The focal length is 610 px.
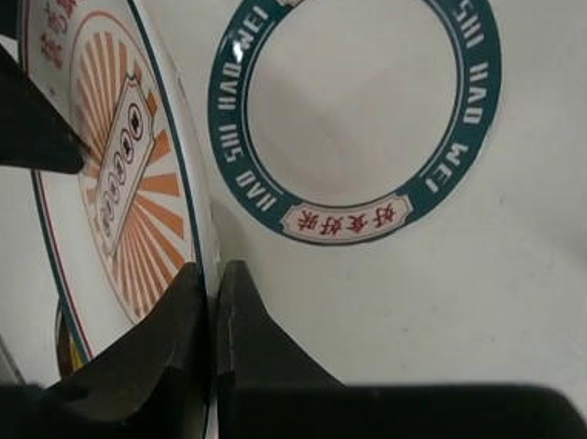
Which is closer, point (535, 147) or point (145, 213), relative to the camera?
point (145, 213)

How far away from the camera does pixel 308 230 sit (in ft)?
1.163

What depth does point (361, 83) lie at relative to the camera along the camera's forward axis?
0.354m

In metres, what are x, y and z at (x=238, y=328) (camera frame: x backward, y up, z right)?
(-0.098, -0.018, -0.009)

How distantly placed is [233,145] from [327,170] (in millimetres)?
67

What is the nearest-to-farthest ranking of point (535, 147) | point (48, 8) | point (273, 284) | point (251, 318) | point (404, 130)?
1. point (251, 318)
2. point (48, 8)
3. point (535, 147)
4. point (404, 130)
5. point (273, 284)

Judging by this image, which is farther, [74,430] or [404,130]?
[404,130]

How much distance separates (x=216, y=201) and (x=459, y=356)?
18.0cm

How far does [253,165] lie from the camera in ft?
1.257

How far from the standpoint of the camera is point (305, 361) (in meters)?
0.088

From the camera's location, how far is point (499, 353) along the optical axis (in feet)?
1.024

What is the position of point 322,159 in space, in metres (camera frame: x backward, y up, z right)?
(-0.363, 0.036, 0.017)

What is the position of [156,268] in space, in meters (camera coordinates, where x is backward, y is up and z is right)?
(-0.184, -0.015, -0.042)

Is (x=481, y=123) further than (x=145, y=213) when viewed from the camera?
Yes

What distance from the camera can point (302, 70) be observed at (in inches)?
14.73

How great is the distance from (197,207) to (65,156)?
10.7 centimetres

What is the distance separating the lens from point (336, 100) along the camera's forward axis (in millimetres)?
361

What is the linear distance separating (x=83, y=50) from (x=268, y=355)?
145mm

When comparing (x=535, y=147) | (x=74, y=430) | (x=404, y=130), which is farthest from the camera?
(x=404, y=130)

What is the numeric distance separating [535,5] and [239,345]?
0.924ft

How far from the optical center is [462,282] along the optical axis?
0.322 metres

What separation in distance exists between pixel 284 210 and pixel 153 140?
204mm

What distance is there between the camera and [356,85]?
0.355 m
